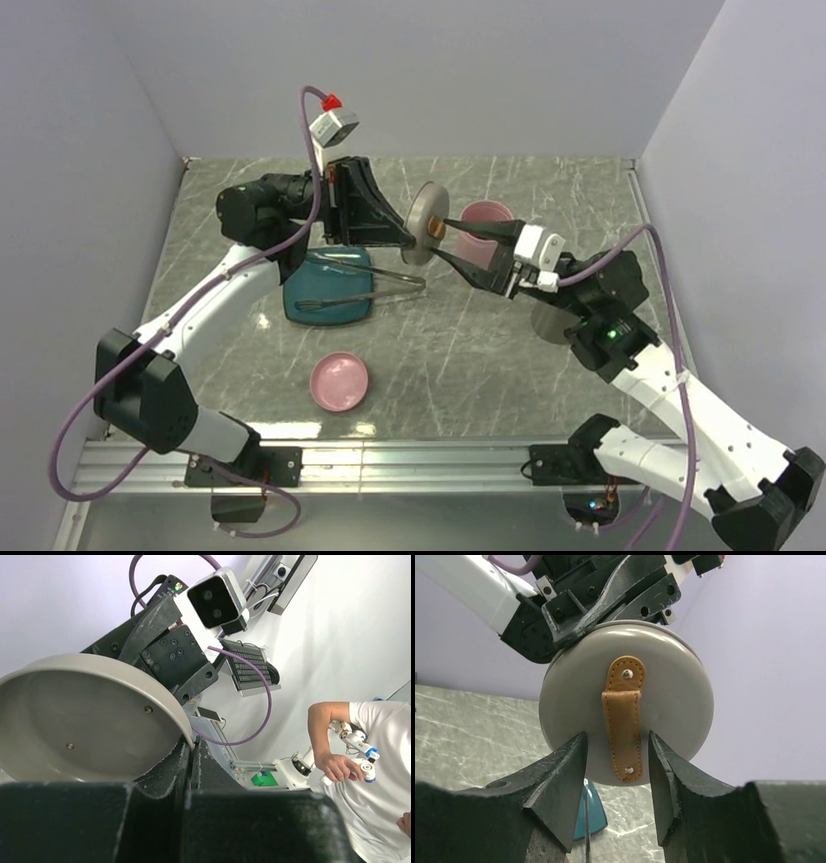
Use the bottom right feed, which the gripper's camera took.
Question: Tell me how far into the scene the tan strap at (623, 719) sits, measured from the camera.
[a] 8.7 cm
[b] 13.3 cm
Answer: [b]

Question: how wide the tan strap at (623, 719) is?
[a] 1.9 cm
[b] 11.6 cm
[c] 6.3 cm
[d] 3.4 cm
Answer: [a]

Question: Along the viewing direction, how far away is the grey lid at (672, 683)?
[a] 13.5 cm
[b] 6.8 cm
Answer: [a]

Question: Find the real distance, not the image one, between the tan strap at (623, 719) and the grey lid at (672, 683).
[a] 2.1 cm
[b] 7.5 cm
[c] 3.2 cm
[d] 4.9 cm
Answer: [c]

